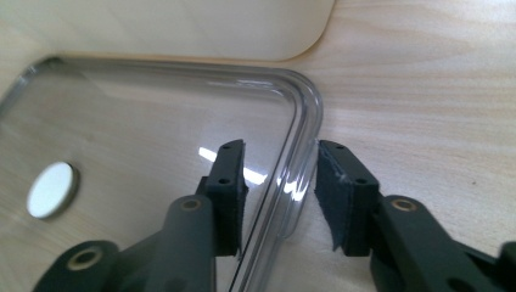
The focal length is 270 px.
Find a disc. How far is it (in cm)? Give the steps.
Location: (51, 189)
Opposite edges: (30, 213), (75, 168)
Size in the image = √((75 − 30)² + (213 − 168)²) = 64 px
Real size ≈ 3.8 cm
Depth = focal length × real size ÷ size in the image = 270 × 3.8 ÷ 64 = 16.0 cm
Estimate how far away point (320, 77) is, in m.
0.137
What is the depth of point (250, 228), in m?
0.114
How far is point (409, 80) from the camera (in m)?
0.118
